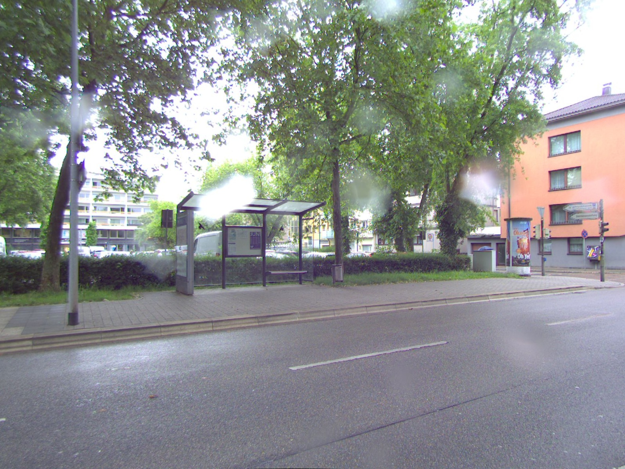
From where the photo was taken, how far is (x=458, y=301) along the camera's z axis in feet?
37.2

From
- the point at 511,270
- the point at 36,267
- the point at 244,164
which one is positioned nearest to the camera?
the point at 36,267

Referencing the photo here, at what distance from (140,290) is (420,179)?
24.1 meters

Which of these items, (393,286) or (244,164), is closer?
(393,286)

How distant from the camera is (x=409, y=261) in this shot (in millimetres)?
19990

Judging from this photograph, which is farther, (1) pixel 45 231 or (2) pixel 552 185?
(2) pixel 552 185

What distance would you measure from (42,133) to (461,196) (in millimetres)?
22810

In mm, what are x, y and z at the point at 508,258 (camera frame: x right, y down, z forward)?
(11265, 1341, 22700)

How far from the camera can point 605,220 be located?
30.1m

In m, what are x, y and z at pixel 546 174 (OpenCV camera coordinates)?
(19.89, -4.92, 33.70)

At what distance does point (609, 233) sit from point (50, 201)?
35.6 meters

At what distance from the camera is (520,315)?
28.3ft

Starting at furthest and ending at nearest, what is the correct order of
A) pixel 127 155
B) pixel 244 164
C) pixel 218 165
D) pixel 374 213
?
1. pixel 244 164
2. pixel 218 165
3. pixel 374 213
4. pixel 127 155

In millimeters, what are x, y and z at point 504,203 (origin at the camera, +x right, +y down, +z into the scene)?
(17659, -2723, 36345)

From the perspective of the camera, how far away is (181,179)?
13.8 metres

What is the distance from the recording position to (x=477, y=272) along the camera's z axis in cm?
1801

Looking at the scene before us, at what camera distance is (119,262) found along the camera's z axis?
12475mm

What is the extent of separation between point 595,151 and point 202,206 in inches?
1248

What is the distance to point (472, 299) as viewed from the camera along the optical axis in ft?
38.0

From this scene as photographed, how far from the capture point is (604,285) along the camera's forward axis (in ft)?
52.8

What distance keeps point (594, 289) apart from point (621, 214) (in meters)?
20.0

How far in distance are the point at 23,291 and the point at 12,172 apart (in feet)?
146

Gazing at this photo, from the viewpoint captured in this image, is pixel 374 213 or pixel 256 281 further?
pixel 374 213
